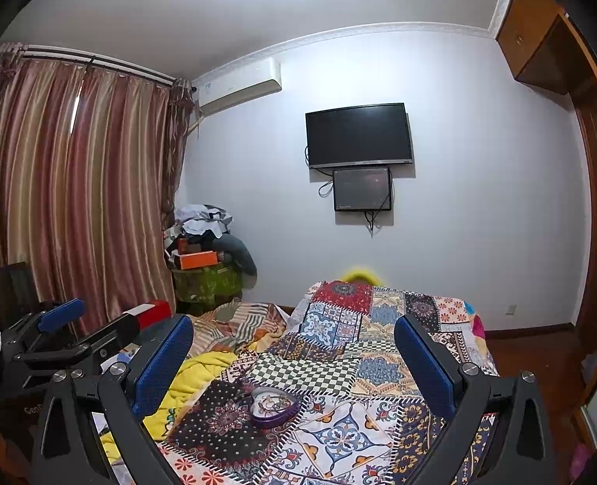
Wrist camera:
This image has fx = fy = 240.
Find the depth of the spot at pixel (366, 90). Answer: Roughly 148.1 cm
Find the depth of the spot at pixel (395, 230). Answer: Roughly 156.8 cm
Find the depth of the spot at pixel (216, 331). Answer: Roughly 106.0 cm
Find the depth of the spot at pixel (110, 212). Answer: Roughly 144.7 cm
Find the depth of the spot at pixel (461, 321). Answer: Roughly 74.2 cm
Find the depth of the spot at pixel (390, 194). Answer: Roughly 148.8 cm
